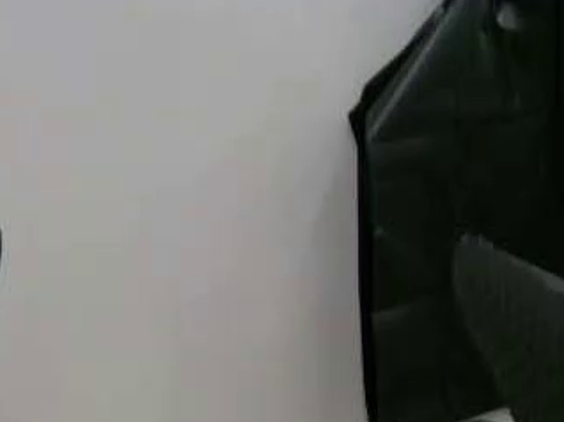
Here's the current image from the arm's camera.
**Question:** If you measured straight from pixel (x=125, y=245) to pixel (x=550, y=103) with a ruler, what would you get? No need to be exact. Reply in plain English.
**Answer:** About 0.43 m apart.

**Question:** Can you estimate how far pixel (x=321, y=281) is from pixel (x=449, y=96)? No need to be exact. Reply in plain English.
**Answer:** Estimated: 0.20 m.

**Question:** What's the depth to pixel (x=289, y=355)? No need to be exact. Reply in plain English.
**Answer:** I'd say 0.68 m.

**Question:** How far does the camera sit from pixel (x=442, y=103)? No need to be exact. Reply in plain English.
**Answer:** 0.56 m from the camera.

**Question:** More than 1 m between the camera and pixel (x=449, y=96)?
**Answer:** nope

